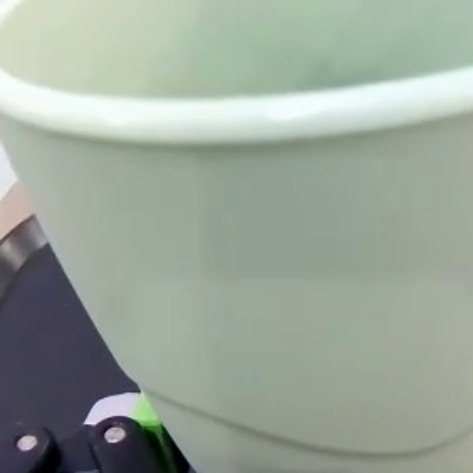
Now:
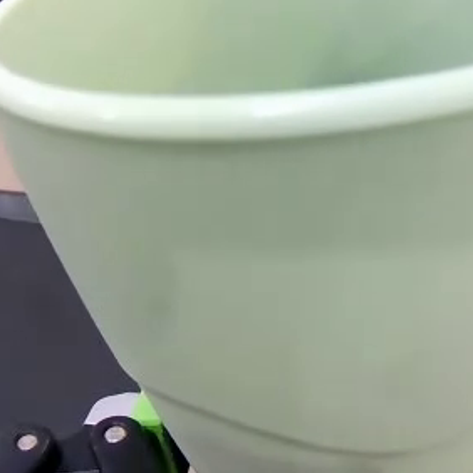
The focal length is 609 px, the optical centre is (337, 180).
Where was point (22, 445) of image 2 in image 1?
on the gripper
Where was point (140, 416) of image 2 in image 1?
on the gripper
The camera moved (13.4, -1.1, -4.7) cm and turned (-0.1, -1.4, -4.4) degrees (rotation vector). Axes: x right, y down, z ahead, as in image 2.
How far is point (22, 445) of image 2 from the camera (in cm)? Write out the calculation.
Match in image 1: it moves with the camera, so can't triangulate
Depth by eye ≈ 9.0 cm
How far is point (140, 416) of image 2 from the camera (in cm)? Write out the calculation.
Match in image 1: it moves with the camera, so can't triangulate
Depth by eye ≈ 10.4 cm
